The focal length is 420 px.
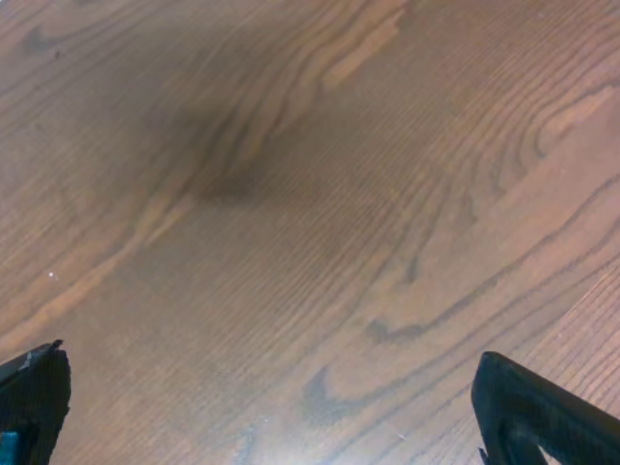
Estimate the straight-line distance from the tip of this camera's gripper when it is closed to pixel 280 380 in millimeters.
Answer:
259

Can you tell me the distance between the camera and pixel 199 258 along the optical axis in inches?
14.31

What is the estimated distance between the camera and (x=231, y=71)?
41.4 centimetres

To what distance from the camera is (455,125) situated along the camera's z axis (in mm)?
399

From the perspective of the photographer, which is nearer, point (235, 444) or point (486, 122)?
point (235, 444)

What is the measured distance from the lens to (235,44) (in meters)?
0.423

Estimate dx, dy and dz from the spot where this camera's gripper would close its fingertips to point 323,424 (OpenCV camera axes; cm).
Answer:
(2.0, 11.6, 23.6)

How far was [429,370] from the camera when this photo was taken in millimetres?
343

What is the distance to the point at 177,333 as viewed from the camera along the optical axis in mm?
346

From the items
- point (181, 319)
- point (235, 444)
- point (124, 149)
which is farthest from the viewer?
point (124, 149)

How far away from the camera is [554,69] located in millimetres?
416

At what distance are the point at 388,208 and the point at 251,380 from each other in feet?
0.612

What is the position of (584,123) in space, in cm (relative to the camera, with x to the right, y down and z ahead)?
(24.5, -9.8, 40.1)

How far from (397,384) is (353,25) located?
1.124 feet

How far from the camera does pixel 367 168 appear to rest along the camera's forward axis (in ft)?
1.270

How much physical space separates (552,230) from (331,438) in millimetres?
251

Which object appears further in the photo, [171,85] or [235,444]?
[171,85]

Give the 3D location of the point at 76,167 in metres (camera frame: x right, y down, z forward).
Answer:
(-0.227, -0.064, 0.386)

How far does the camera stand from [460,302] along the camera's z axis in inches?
14.05

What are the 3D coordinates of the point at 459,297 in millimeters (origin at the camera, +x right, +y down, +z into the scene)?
(121, 53, 358)

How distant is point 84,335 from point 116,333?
2.9 cm

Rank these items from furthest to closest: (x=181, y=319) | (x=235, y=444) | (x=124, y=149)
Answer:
(x=124, y=149) > (x=181, y=319) > (x=235, y=444)

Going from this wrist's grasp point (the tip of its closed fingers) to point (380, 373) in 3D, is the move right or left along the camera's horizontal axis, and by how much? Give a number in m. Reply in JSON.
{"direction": "right", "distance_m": 0.065}

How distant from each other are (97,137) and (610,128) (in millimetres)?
476

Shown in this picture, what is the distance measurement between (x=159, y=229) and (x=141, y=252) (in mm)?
26

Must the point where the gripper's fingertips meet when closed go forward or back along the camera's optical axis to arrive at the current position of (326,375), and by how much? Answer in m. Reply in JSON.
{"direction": "forward", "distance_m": 0.246}

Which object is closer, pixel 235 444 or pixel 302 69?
pixel 235 444
